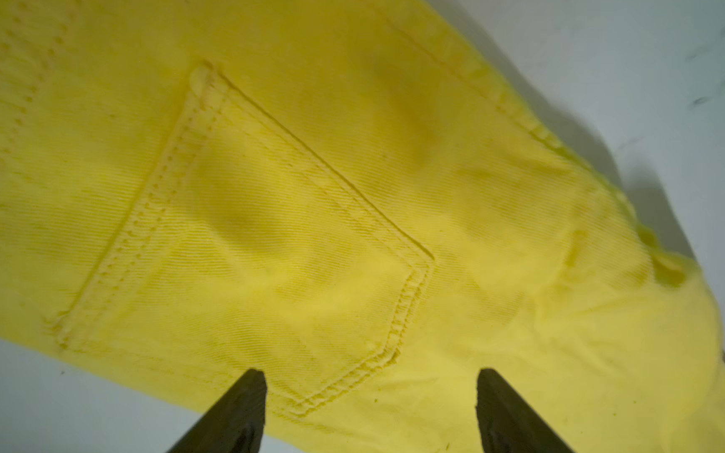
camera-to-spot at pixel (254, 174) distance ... 4.2 inches
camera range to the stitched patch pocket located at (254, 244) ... 4.6 inches
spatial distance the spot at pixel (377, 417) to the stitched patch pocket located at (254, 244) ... 5.1 inches
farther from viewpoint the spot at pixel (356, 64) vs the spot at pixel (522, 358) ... the spot at pixel (522, 358)
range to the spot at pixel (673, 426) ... 9.7 inches
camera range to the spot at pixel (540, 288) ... 5.7 inches
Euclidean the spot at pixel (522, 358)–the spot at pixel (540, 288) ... 2.4 inches
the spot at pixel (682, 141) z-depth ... 5.7 inches
